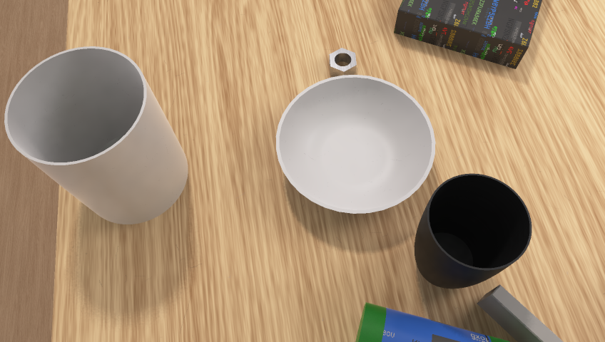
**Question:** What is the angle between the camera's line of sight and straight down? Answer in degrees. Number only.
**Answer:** 26

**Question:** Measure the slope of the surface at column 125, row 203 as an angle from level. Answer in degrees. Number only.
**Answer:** 89

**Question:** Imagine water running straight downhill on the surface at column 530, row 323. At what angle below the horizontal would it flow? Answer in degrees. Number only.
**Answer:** 1

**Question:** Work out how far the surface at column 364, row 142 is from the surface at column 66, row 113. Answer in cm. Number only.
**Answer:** 25.6

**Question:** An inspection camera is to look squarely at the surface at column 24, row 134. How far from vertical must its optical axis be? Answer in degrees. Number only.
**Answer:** 90

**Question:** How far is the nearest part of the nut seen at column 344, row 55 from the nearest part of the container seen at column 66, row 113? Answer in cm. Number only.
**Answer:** 16.2

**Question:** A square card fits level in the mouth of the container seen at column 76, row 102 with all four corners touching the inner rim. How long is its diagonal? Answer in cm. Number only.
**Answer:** 9.4

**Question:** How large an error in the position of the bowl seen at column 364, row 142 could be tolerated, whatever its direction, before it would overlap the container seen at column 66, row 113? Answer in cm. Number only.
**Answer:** 8.3

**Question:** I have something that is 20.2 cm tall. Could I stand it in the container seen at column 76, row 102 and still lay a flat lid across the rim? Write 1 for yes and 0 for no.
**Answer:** 0

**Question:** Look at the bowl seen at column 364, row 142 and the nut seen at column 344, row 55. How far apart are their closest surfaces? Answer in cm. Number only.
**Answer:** 2.7

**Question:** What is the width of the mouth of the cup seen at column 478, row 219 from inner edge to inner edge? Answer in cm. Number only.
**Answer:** 6.3

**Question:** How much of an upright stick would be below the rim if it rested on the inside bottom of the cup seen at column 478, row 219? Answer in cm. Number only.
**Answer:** 9.5

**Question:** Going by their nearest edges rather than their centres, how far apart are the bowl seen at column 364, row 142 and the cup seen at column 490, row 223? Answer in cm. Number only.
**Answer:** 2.2

